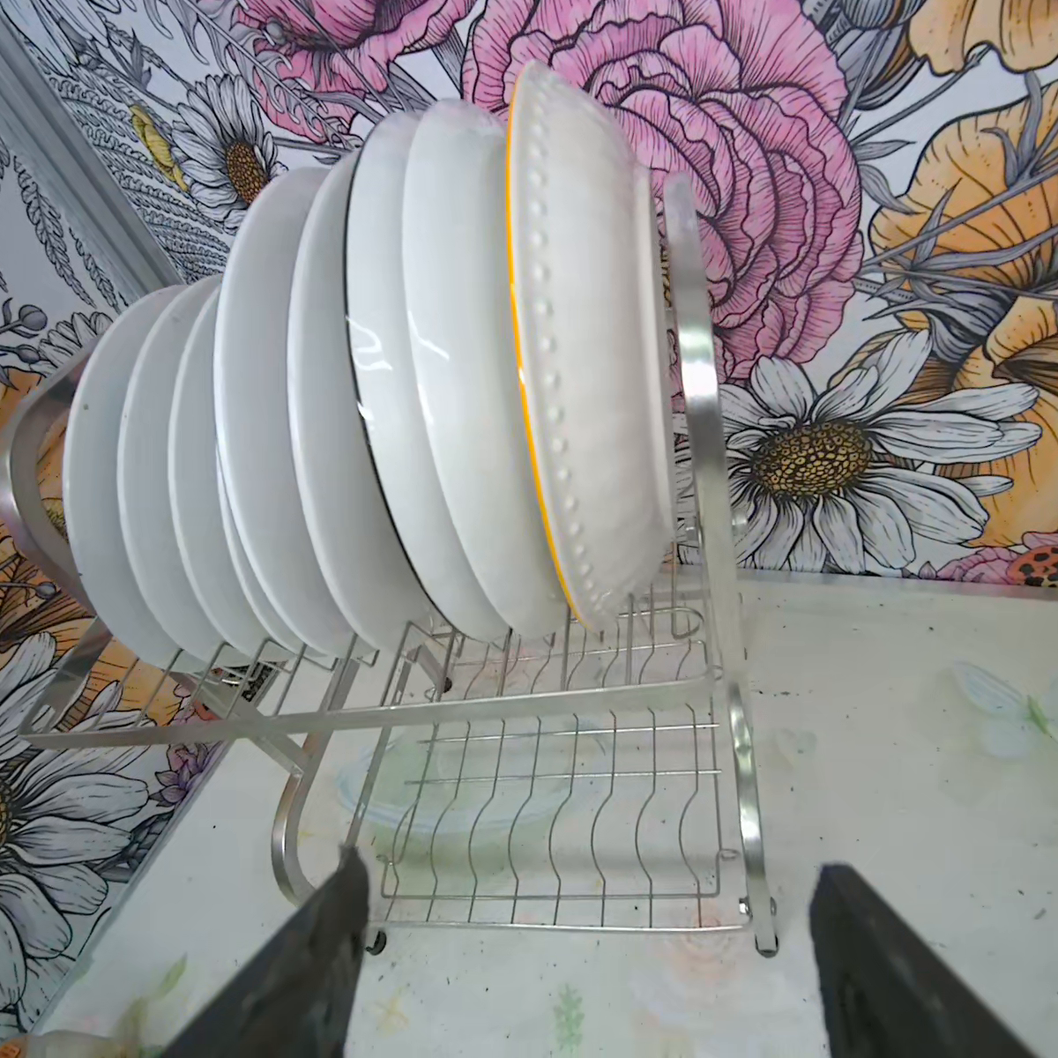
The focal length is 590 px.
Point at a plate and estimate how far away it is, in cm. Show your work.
Location: (457, 167)
Edge pixels: (417, 378), (516, 365)
Apparent size = √((516 - 417)² + (378 - 365)²) = 100 px
Real size ≈ 2.8 cm
Depth = focal length × real size / apparent size = 590 × 2.8 / 100 = 16.5 cm
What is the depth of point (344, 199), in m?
0.183
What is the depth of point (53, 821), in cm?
56.3
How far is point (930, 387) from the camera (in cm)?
46.5
